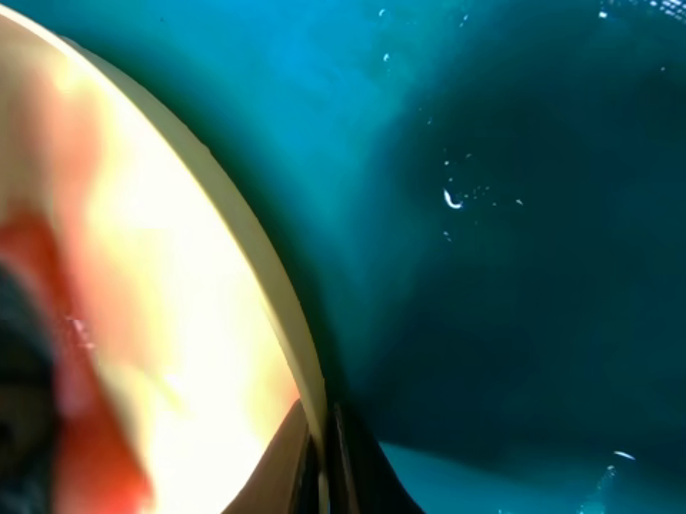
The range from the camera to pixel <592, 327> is 8 cm.
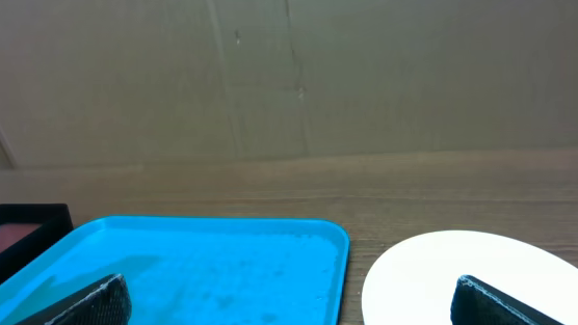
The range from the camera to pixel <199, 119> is 69 cm.
